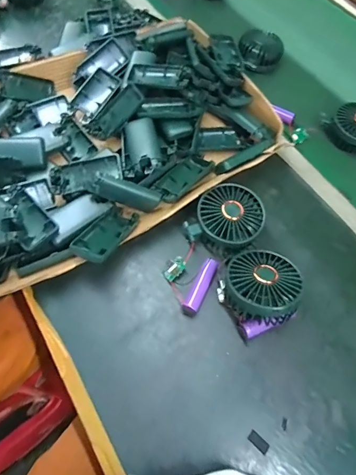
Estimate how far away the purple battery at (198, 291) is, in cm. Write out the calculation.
Opposite edges: (214, 258), (186, 314)
Physical size: about 7.7 cm
Size in the image = sqrt((214 - 186)^2 + (314 - 258)^2) = 63 px
Focal length: about 360 px
Depth = focal length * physical size / size in the image = 360 * 7.7 / 63 = 44.0 cm
